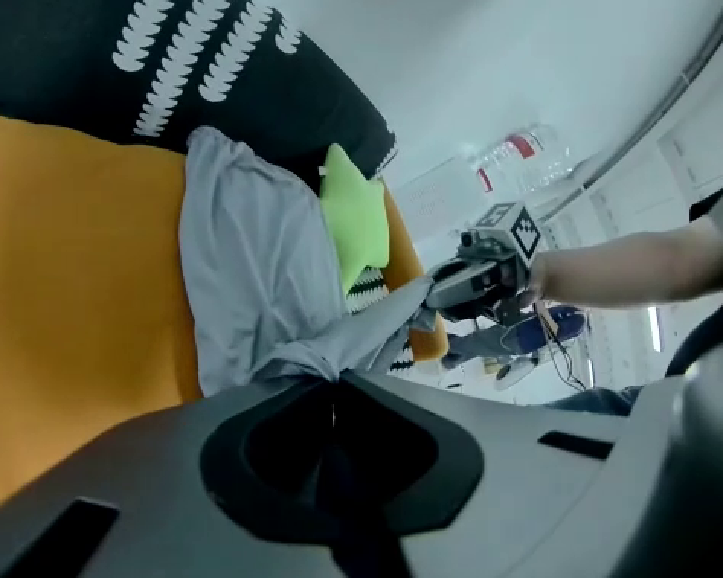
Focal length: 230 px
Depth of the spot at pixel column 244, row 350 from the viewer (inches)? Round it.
It's roughly 7 inches from the lens.

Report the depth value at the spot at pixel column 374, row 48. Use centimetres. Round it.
Its depth is about 33 centimetres.

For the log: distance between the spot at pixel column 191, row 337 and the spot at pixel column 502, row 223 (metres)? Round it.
It comes to 0.35 metres.

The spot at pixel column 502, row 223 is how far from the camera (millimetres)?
266 millimetres, roughly.

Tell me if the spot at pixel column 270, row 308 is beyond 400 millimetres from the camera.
No

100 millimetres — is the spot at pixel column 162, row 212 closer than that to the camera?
No

